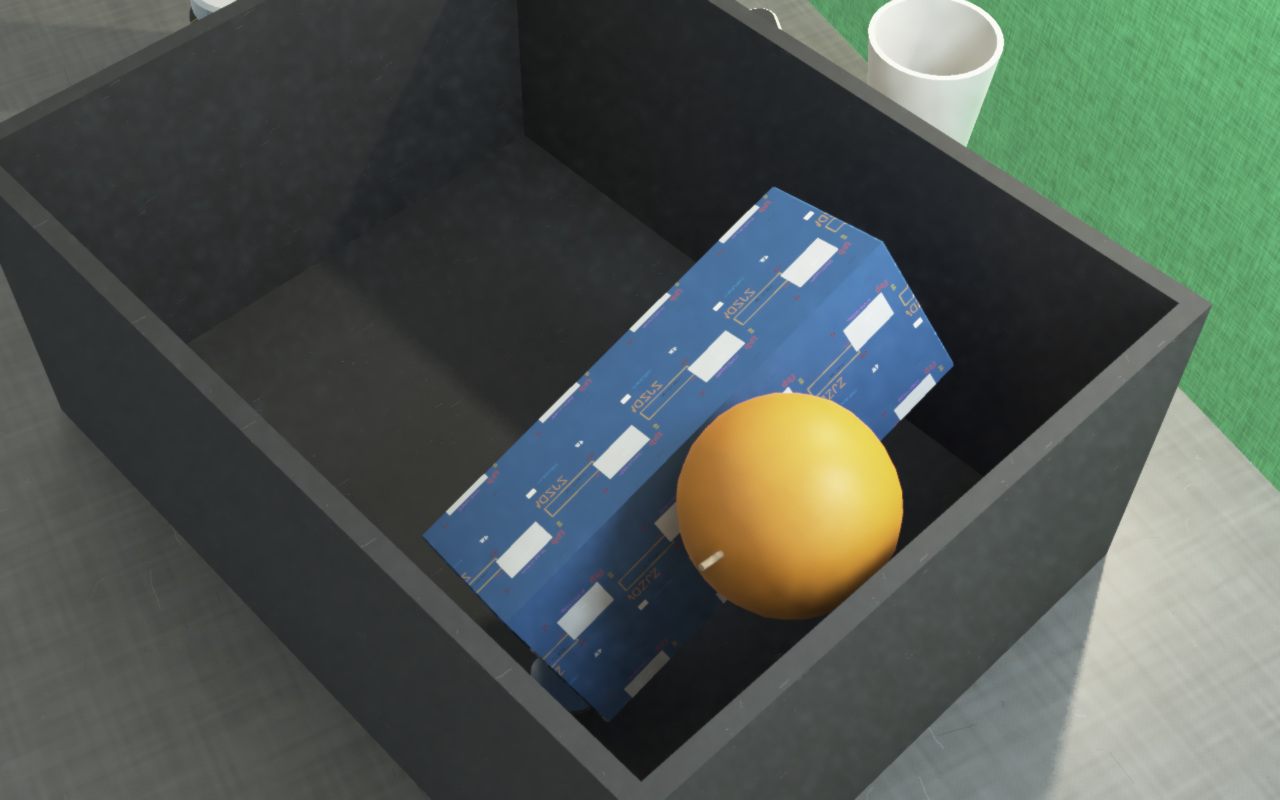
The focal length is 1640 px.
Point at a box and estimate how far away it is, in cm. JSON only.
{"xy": [635, 424], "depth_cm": 61.8}
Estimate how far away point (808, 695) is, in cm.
53.7
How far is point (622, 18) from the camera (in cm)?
78.6
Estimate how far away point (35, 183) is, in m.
0.69
